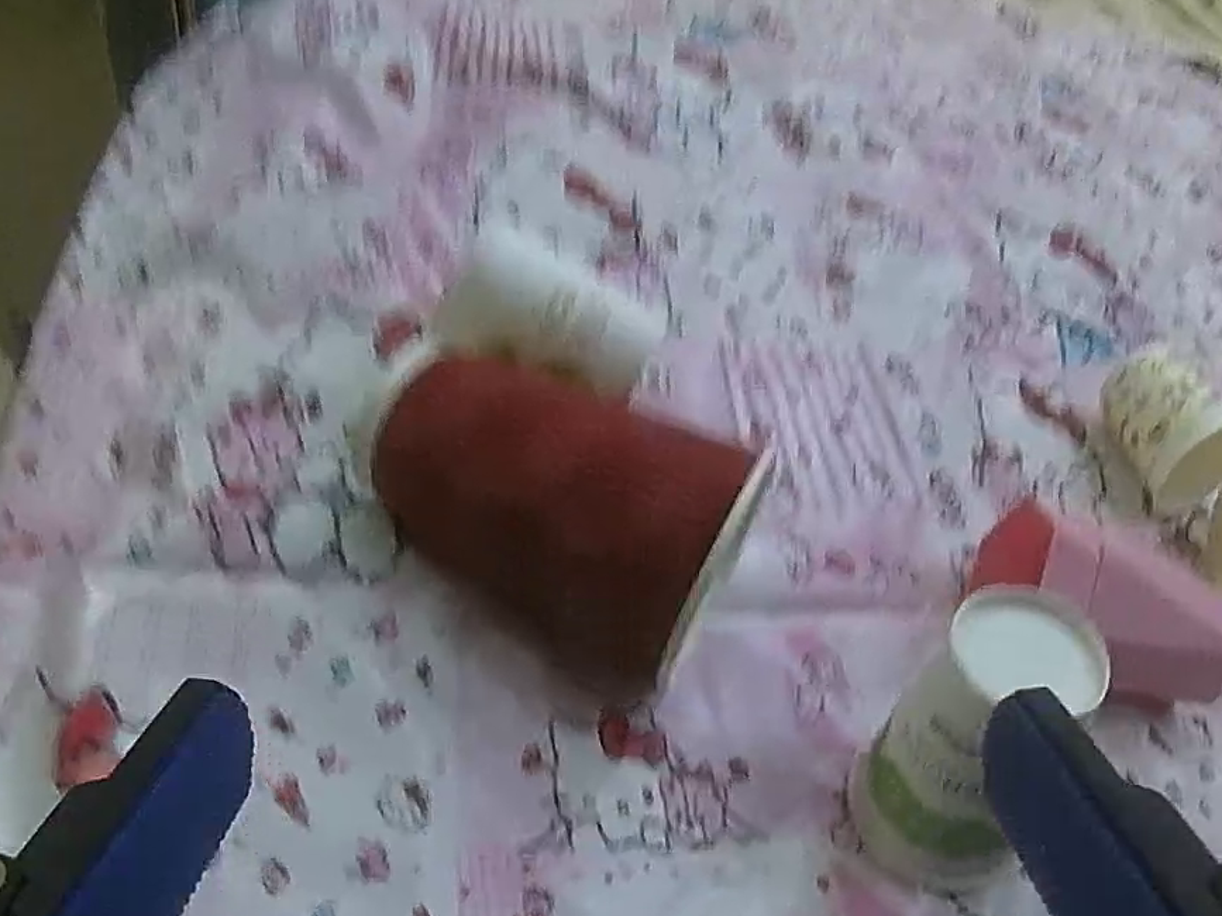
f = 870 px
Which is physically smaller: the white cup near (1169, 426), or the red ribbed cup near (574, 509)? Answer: The white cup
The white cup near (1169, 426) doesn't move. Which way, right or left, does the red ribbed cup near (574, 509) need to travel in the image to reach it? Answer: Right
